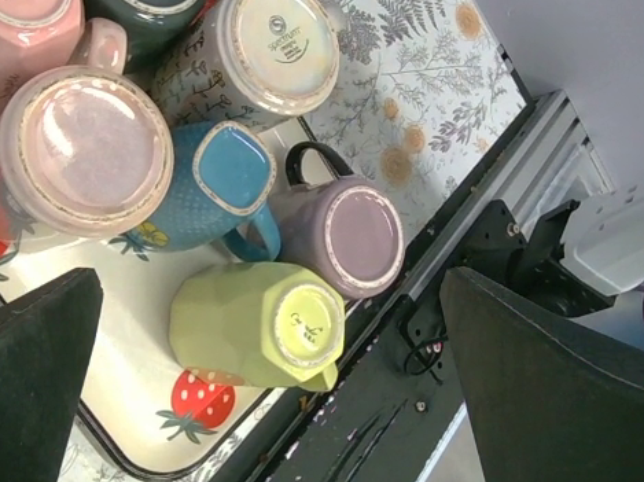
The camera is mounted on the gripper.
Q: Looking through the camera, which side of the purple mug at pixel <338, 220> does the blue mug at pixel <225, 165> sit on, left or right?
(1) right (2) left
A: (2)
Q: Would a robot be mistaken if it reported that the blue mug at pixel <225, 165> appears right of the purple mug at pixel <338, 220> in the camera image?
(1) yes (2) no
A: (1)
